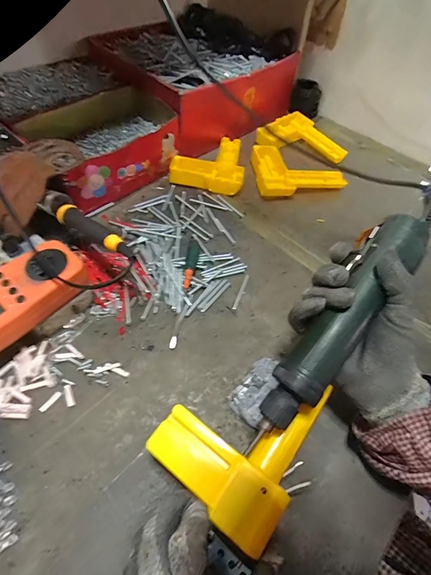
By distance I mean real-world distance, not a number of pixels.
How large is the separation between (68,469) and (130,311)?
6.56 inches

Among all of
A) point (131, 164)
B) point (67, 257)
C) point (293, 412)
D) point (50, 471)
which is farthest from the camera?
point (131, 164)

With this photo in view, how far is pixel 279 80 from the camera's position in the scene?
0.604m

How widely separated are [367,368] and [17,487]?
0.314m

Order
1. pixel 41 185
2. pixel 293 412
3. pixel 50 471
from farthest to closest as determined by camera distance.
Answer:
pixel 41 185 > pixel 50 471 > pixel 293 412

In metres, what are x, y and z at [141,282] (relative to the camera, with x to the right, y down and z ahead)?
(-0.092, -0.006, 0.401)

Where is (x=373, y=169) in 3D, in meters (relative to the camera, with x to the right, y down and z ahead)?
(0.306, -0.228, 0.623)

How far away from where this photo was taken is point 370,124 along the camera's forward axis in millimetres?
626

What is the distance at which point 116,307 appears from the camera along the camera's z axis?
38.1cm

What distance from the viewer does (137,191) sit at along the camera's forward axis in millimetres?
510

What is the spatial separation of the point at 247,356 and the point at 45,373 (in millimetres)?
214

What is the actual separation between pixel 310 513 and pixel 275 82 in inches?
26.30

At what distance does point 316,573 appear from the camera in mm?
253

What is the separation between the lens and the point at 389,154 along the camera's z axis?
598mm

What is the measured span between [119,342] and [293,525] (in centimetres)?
24.0

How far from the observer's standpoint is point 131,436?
1.005 ft

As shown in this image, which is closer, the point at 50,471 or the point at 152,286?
the point at 50,471

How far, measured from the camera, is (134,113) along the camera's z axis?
55.7cm

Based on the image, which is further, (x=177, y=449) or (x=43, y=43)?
(x=43, y=43)

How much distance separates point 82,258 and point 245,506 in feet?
1.049

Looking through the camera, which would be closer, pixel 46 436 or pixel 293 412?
pixel 293 412

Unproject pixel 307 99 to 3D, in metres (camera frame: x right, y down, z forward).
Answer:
(0.195, -0.397, 0.680)

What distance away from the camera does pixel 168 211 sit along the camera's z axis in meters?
0.484
